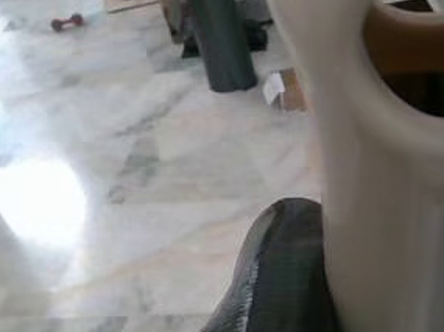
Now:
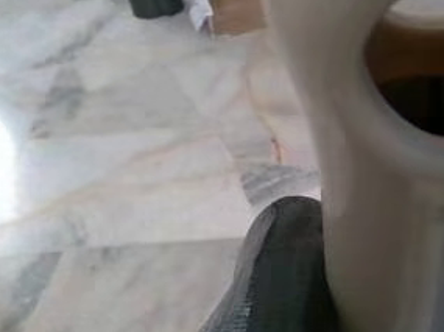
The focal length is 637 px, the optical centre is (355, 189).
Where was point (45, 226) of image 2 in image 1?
[114, 290]
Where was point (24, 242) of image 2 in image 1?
[92, 305]
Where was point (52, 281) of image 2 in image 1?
out of view
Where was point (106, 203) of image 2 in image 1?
[173, 270]
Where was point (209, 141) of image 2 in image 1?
hidden
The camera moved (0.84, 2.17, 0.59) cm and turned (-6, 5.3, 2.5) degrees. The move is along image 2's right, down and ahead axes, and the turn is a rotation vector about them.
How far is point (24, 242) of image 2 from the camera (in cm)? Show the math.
Match in image 1: (92, 305)
Lens distortion: small
With the camera's turn undone = (92, 305) rotated by (6, -5.3, -2.5) degrees = (29, 254)
Disparity in y = 254 - 242 = 12 px
Pixels from centre = 254 - 189 = 65 px
Depth = (focal length * move down - pixels from centre * move ahead) / disparity = (637 * 2.17 - 65 * 0.59) / 12 = (1382.29 - 38.35) / 12 = 1343.94 / 12 = 112.0 cm
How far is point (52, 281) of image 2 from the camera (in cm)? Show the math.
Match in image 1: out of view, so can't triangulate
Estimated depth ~ 105.4 cm
